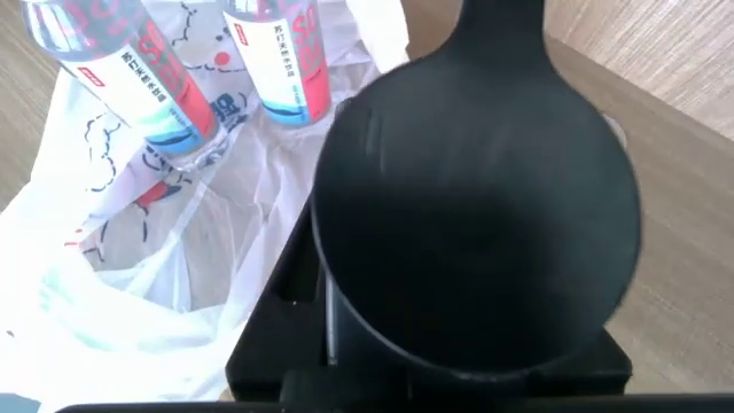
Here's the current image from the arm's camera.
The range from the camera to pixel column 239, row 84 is 35.6 centimetres.
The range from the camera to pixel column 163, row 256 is 31.1 centimetres.
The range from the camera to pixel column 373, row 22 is 24.9 centimetres.
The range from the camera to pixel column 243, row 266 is 31.6 centimetres.
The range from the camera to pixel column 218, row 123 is 31.8 centimetres.
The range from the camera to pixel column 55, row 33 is 18.9 centimetres.
